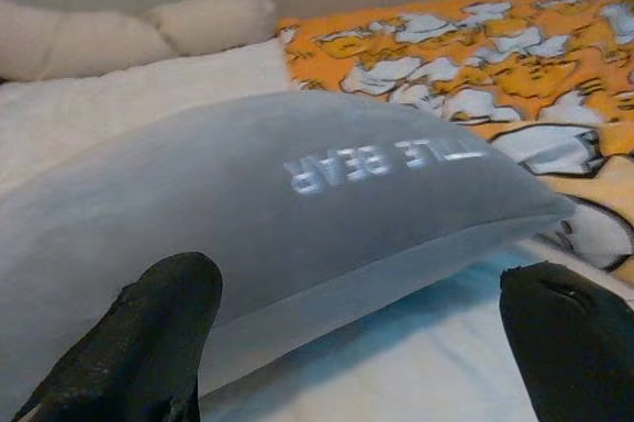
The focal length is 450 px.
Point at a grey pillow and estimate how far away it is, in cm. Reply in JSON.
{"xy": [296, 211], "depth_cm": 24.3}
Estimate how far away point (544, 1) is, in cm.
97.6
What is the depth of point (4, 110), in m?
0.919
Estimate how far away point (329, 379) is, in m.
0.312
